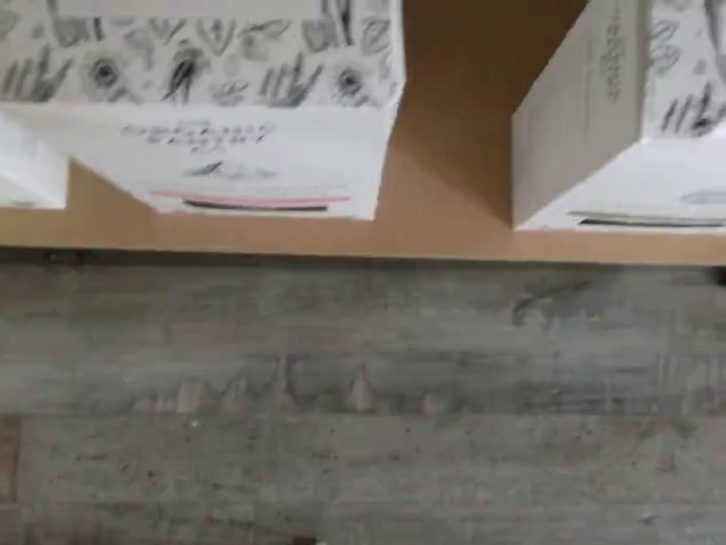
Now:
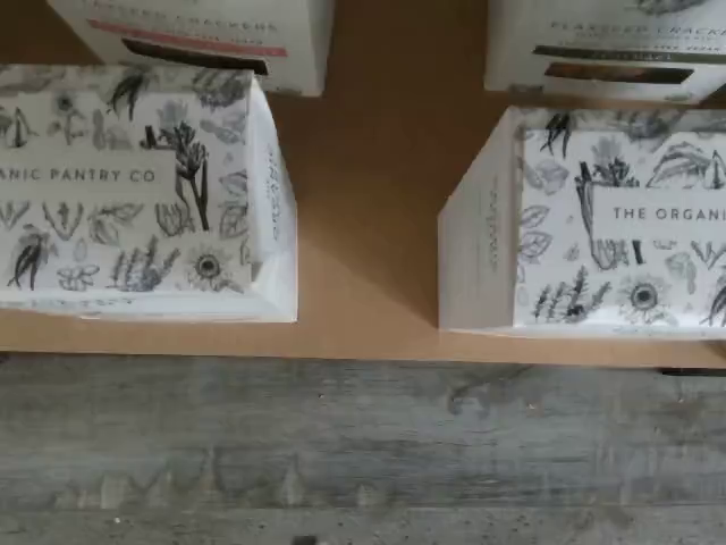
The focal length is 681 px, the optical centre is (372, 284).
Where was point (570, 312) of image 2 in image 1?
[696, 125]
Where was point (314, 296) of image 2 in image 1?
[391, 197]
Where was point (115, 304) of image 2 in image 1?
[247, 140]
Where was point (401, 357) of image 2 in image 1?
[475, 256]
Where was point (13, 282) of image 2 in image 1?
[168, 96]
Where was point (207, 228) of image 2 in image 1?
[350, 43]
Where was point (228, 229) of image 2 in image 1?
[370, 45]
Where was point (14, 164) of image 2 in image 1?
out of view
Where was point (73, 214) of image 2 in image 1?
[225, 30]
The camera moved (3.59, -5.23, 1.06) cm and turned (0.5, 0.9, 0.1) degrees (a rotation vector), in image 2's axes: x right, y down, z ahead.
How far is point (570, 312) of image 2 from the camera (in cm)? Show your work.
Match in image 1: (696, 125)
Lens distortion: small
Corrected for the turn = (696, 125) rotated by (-0.5, -0.9, -0.1) degrees = (682, 132)
Disparity in y = 132 - 312 = -180 px
Pixels from centre = 132 - 284 = -152 px
Depth = (focal length × move down - pixels from centre × move ahead) / disparity = (681 × (-5.23) - (-152) × 1.06) / (-180) = (-3561.63 - (-161.12)) / (-180) = -3400.51 / (-180) = 18.9 cm
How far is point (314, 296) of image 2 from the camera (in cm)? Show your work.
Match in image 1: (391, 197)
Lens distortion: small
Corrected for the turn = (391, 197) rotated by (-0.5, -0.9, -0.1) degrees = (380, 203)
Disparity in y = 203 - 296 = -93 px
Pixels from centre = 203 - 284 = -81 px
Depth = (focal length × move down - pixels from centre × move ahead) / disparity = (681 × (-5.23) - (-81) × 1.06) / (-93) = (-3561.63 - (-85.86)) / (-93) = -3475.77 / (-93) = 37.4 cm
